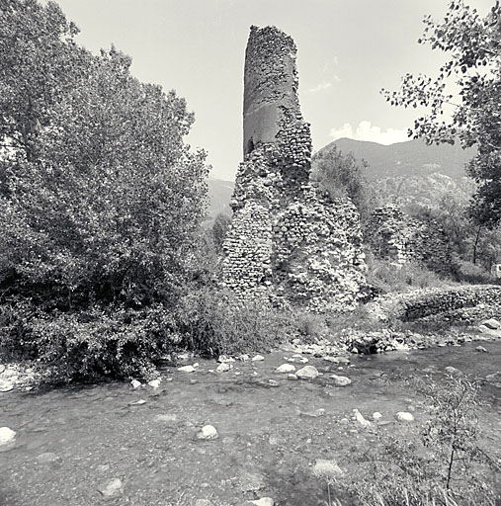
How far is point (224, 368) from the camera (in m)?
8.43
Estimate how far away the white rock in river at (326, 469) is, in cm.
400.8
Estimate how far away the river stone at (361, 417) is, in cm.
529.9
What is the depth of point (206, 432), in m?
4.98
